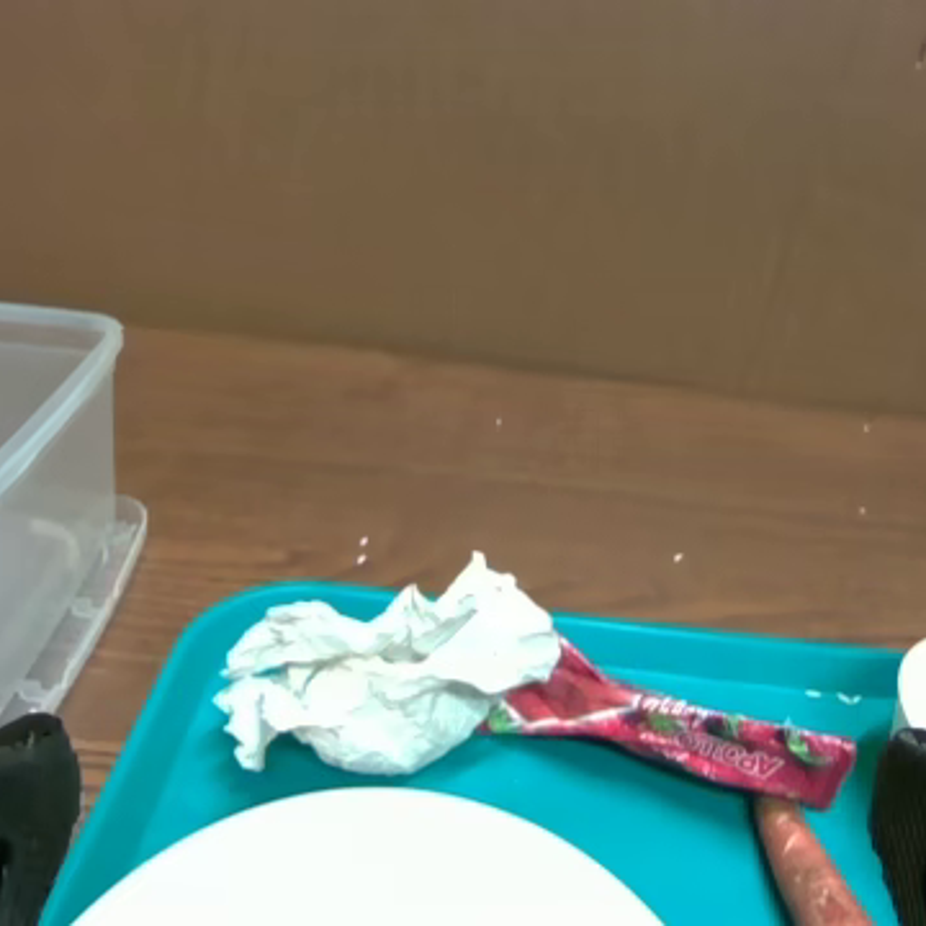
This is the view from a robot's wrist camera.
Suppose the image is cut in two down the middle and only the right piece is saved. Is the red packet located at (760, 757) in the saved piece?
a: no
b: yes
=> b: yes
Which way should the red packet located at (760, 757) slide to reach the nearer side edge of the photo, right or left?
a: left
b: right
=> b: right
